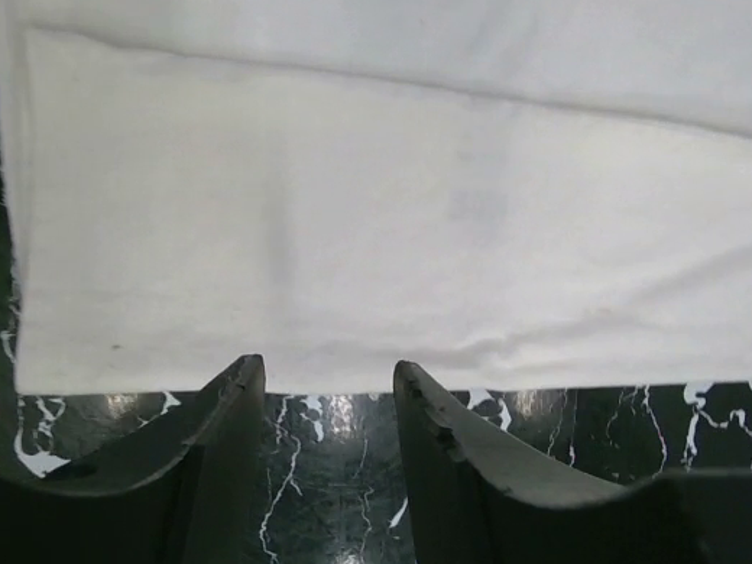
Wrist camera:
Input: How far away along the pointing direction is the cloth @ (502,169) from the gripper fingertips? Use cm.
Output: I'd say 13.4cm.
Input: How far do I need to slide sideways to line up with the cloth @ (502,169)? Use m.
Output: Close to 0.078m to the right.
